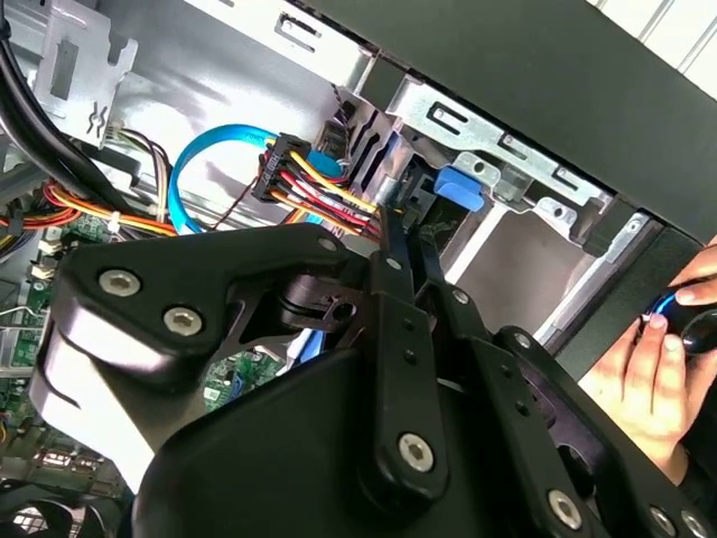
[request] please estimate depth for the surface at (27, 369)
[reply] 317 millimetres
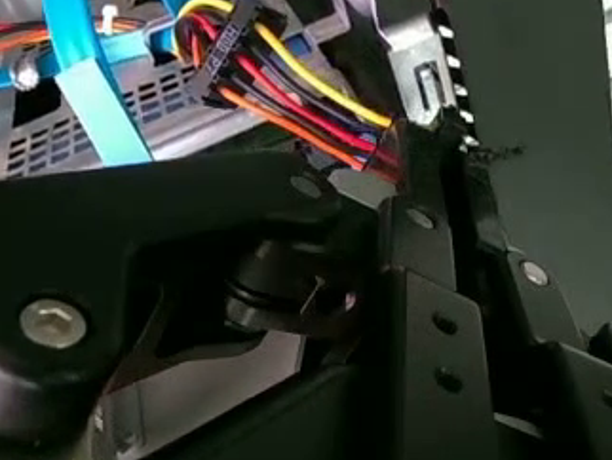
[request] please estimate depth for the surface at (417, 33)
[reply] 159 millimetres
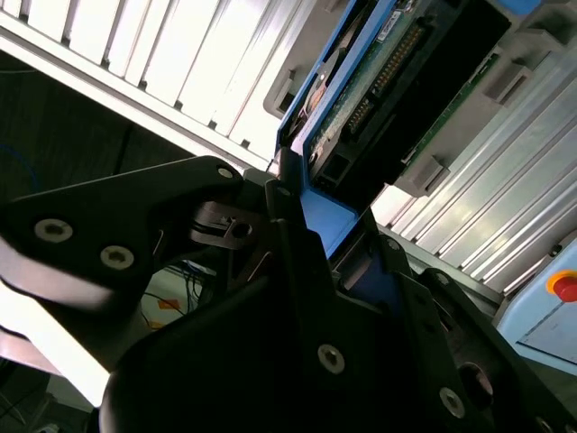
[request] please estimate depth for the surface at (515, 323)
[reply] 451 millimetres
